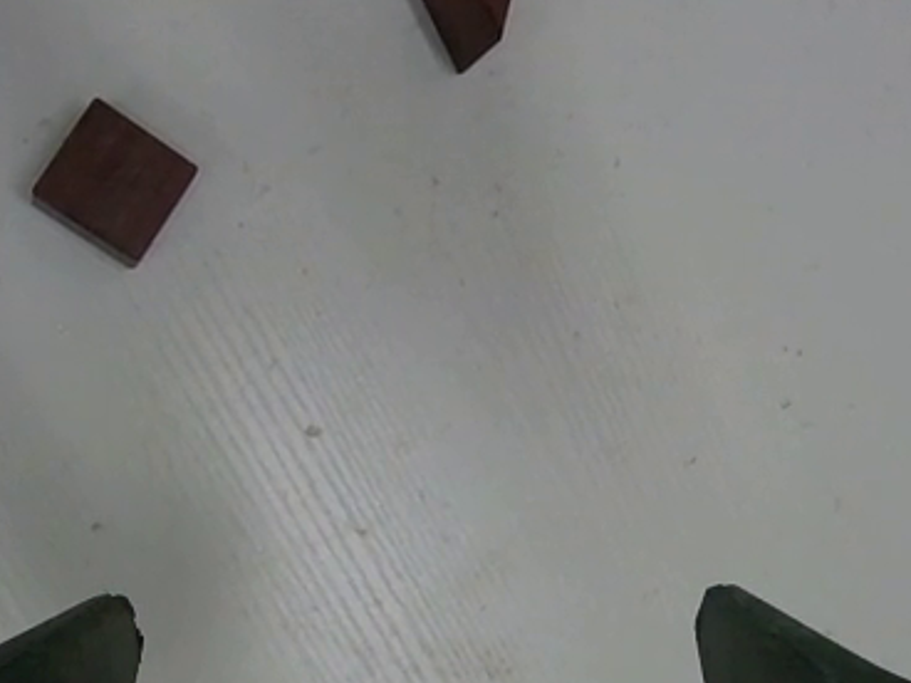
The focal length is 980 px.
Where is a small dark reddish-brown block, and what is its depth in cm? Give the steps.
Position in the image: (112, 181)
Opposite edges: (63, 148), (167, 219)
Apparent size = √((167 - 63)² + (219 - 148)²) = 126 px
Real size ≈ 2.9 cm
Depth = focal length × real size / apparent size = 980 × 2.9 / 126 = 22.6 cm
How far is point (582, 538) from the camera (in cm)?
31.2
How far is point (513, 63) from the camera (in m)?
0.296
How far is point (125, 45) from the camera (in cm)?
25.3
